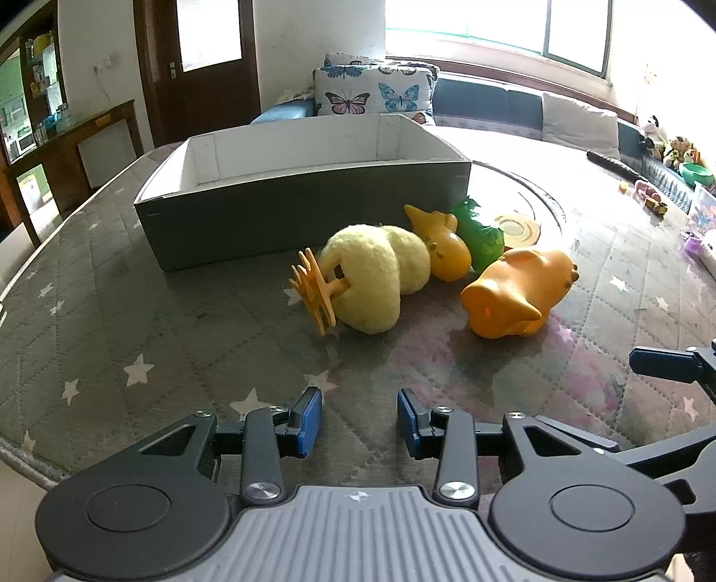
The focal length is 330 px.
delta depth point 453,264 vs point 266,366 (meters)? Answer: 0.030m
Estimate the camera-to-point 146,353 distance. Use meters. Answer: 0.192m
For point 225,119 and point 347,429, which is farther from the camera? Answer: point 225,119
